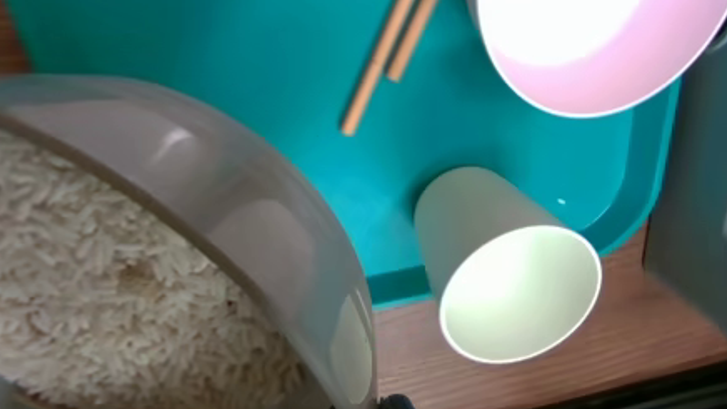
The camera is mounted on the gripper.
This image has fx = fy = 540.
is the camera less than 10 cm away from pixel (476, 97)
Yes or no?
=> No.
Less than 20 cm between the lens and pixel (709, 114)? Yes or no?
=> No.
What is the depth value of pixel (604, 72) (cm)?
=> The distance between the lens and pixel (604, 72) is 26.1 cm.
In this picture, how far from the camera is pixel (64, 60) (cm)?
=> The distance between the lens and pixel (64, 60) is 23.8 cm.
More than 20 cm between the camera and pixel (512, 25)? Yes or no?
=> Yes.
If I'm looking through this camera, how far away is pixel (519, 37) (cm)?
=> Pixel (519, 37) lies at roughly 26.1 cm from the camera.
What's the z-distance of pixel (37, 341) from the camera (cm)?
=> Pixel (37, 341) is at a depth of 12.1 cm.
